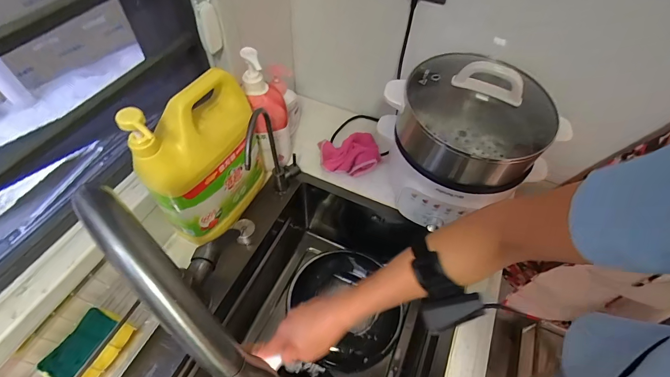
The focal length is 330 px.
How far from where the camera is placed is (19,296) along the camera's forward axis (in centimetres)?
44.0

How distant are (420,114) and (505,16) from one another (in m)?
0.289

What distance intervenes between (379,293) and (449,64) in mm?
461

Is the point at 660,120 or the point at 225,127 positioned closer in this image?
the point at 225,127

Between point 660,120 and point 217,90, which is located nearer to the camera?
point 217,90

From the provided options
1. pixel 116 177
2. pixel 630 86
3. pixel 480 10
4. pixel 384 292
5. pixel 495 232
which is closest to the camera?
pixel 495 232

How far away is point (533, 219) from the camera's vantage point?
1.064ft

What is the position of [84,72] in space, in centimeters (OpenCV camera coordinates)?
(-168.8, -77.7, 224.0)

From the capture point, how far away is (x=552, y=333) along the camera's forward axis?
1247mm

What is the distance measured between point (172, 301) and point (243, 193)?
429mm

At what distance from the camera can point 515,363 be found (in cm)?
124.8

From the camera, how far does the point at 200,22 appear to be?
53.9cm

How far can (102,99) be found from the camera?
60.4 cm

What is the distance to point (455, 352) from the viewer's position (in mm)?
532

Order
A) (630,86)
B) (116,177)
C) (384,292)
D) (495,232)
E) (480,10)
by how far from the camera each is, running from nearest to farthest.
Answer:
(495,232) → (384,292) → (116,177) → (480,10) → (630,86)

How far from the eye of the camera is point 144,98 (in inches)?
25.44

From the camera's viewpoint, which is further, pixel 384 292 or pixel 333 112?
pixel 333 112

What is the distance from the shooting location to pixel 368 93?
3.442ft

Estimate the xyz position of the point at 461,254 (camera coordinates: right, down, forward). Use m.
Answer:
(0.141, 0.074, 0.368)

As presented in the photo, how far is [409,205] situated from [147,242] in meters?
0.495

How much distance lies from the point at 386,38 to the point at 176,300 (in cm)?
75.7

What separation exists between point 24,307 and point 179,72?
44.5cm

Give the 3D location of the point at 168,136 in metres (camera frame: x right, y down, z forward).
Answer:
(-0.225, -0.070, 0.449)
